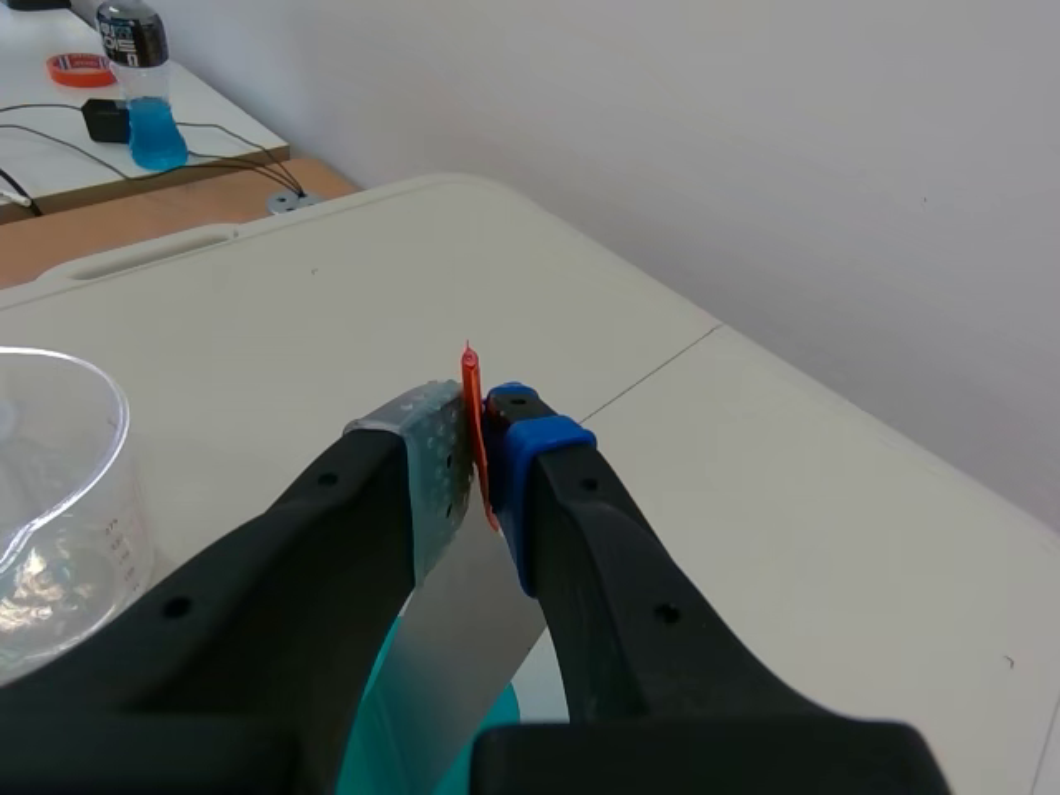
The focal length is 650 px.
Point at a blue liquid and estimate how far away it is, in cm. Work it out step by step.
Location: (156, 141)
Edge pixels: (156, 97), (159, 170)
Size in pixels = sqrt((159 - 156)^2 + (170 - 97)^2) = 73 px
Physical size: about 9.1 cm
Distance = focal length * physical size / size in pixels = 650 * 9.1 / 73 = 81.0 cm
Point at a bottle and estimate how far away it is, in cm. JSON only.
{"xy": [130, 25], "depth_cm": 74.2}
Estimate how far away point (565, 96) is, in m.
0.63
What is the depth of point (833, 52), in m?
0.46
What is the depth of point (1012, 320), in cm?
45.4
